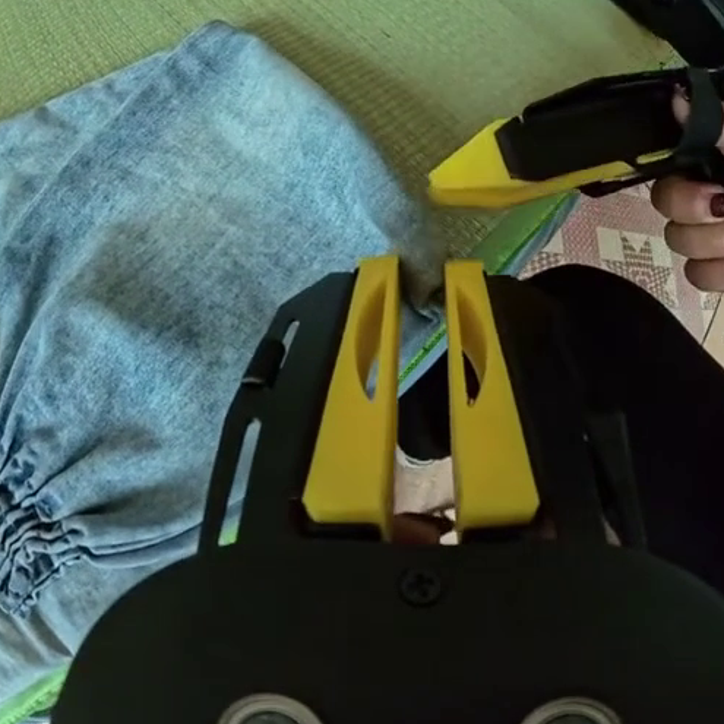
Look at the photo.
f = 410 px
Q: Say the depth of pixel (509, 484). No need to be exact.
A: 69 mm
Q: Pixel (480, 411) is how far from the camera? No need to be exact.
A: 79 mm
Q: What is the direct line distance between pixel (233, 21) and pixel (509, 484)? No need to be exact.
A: 368 mm
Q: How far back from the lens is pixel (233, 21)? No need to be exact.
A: 251 mm
